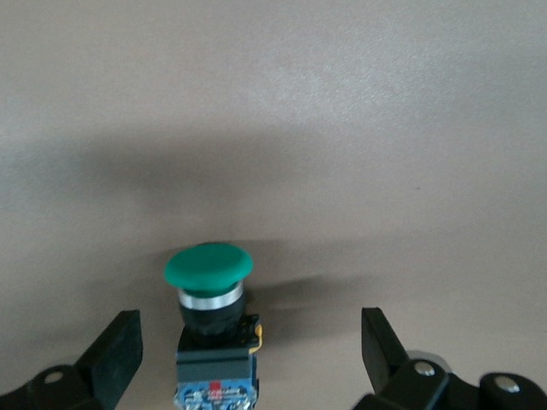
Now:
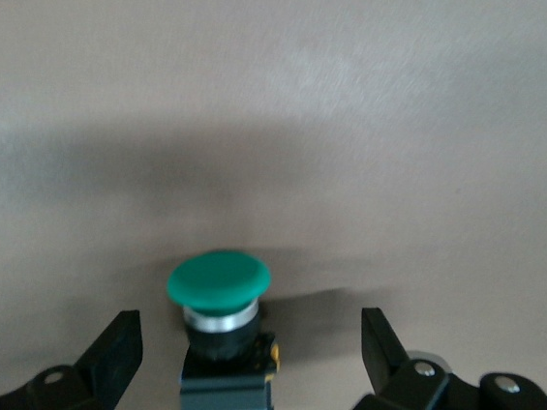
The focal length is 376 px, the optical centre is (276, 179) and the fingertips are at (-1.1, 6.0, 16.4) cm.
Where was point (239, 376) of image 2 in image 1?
[226, 349]
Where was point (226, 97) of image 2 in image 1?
[213, 109]
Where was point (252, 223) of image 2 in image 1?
[238, 219]
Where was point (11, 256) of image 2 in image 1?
[29, 250]
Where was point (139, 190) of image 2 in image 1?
[140, 191]
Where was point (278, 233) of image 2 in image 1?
[261, 227]
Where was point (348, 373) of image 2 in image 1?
[326, 352]
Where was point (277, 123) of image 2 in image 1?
[258, 131]
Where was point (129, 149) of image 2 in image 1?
[130, 156]
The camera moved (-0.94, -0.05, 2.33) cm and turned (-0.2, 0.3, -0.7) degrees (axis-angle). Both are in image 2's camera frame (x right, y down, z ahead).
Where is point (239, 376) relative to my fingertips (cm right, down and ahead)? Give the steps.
Same point in image 1: (226, 349)
Lens distortion: small
Corrected for the turn = (226, 349) rotated by (0.2, -0.3, 0.7) degrees = (222, 347)
Shift in y = 347 - 376 = -29 px
Pixels from centre = 347 - 179 = 168 px
Depth = (focal length * move down - pixels from centre * move ahead) / shift = (376 * (-0.05) - 168 * 2.33) / (-29) = (-18.8 - 391.44) / (-29) = -410.24 / (-29) = 14.1 cm
Right of the camera = (x - centre x) * depth / focal length = (239 - 276) * 14.1 / 376 = -1.4 cm
Down from the camera = (y - centre y) * depth / focal length = (376 - 179) * 14.1 / 376 = 7.4 cm
Offset = (right, down, depth) - fingertips = (-1.4, 7.4, 14.1) - (-1.1, 6.0, 16.4) = (-0.3, 1.4, -2.3) cm
If I closed now, would that point be between the fingertips? maybe
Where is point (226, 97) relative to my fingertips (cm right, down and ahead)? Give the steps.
Same point in image 1: (213, 109)
Lens distortion: small
Corrected for the turn = (213, 109) rotated by (0.2, -0.3, 0.7) degrees = (212, 107)
Shift in x = 212 - 226 = -14 px
Pixels from centre = 212 - 276 = -64 px
Depth = (focal length * move right - pixels from centre * move ahead) / shift = (376 * (-0.94) - (-64) * 2.33) / (-14) = (-353.44 - (-149.12)) / (-14) = -204.32 / (-14) = 14.6 cm
Right of the camera = (x - centre x) * depth / focal length = (226 - 276) * 14.6 / 376 = -1.9 cm
Down from the camera = (y - centre y) * depth / focal length = (97 - 179) * 14.6 / 376 = -3.2 cm
Offset = (right, down, depth) - fingertips = (-1.9, -3.2, 14.6) - (-1.1, 6.0, 16.4) = (-0.8, -9.2, -1.8) cm
If I closed now, would that point be between the fingertips? no
